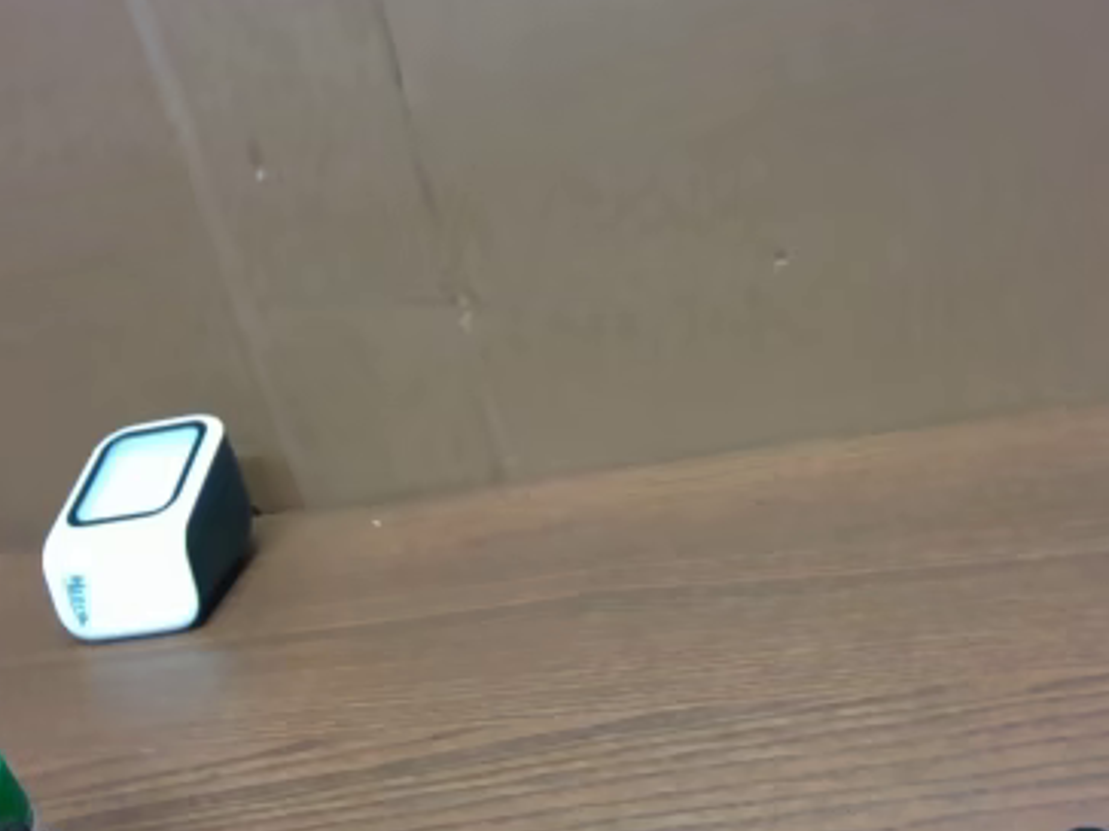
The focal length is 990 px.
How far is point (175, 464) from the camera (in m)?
0.586
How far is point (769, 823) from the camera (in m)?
0.342
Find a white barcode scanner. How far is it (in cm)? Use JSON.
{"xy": [147, 546], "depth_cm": 54.3}
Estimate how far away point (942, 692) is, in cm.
38.3
